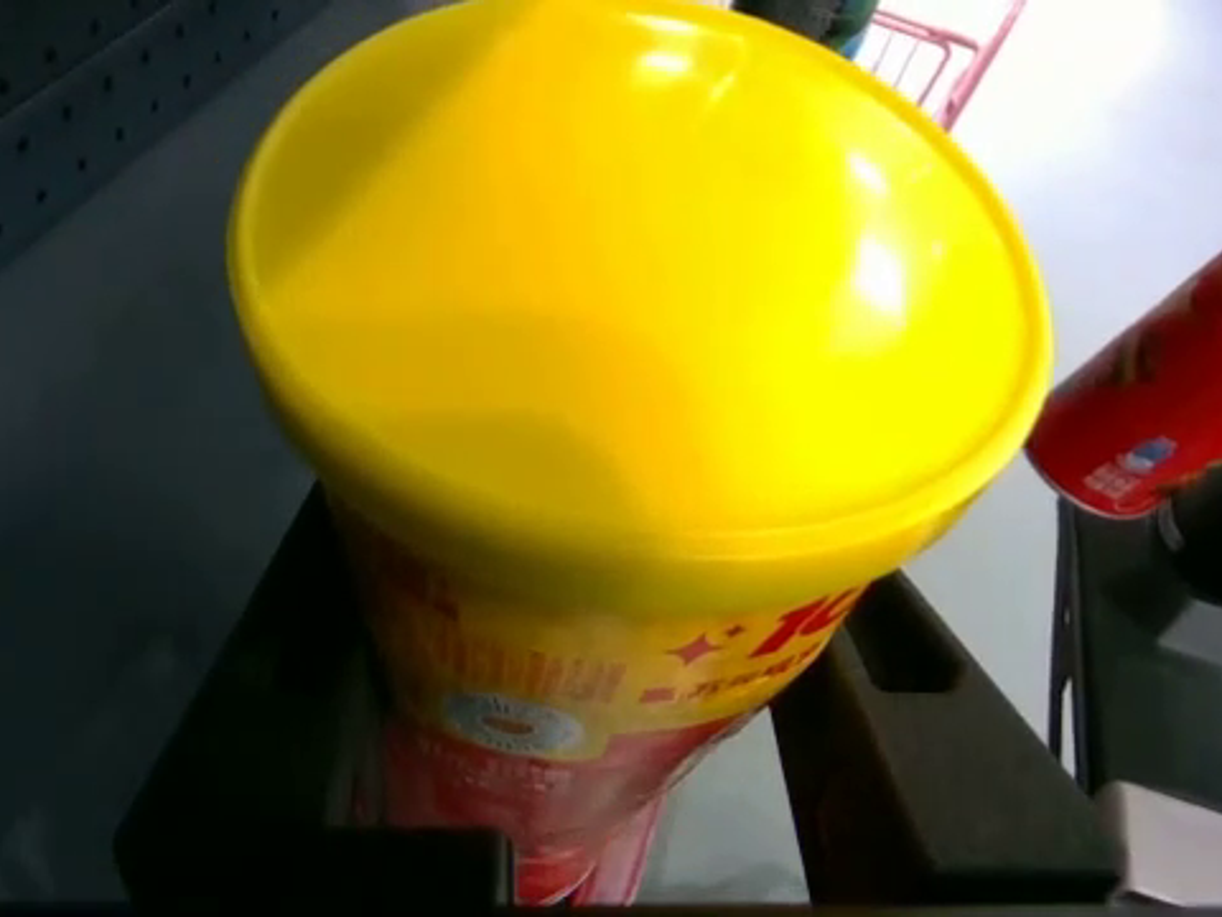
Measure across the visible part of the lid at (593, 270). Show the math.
True size ≈ 6.5 cm
Endpoints: (230, 243), (1042, 304)
Size in the image = √((1042 − 230)² + (304 − 243)²) = 814 px
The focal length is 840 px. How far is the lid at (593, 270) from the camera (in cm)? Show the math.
Depth = focal length × true size / size in the image = 840 × 6.5 / 814 = 6.7 cm
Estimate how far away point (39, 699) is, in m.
0.247
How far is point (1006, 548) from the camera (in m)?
0.483
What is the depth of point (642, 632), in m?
0.062
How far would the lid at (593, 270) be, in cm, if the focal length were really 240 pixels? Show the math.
Depth = focal length × true size / size in the image = 240 × 6.5 / 814 = 1.9 cm
